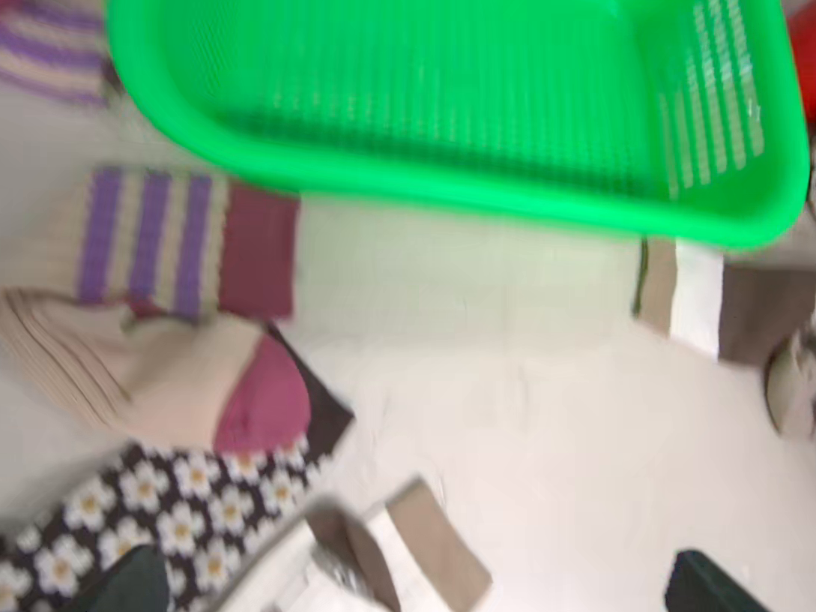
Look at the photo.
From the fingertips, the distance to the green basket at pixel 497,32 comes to 14 inches.
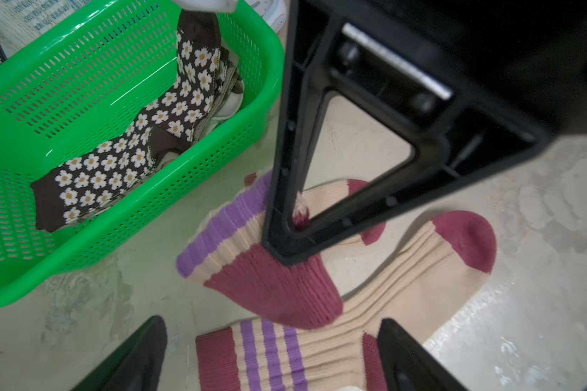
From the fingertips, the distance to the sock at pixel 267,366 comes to 7 inches.
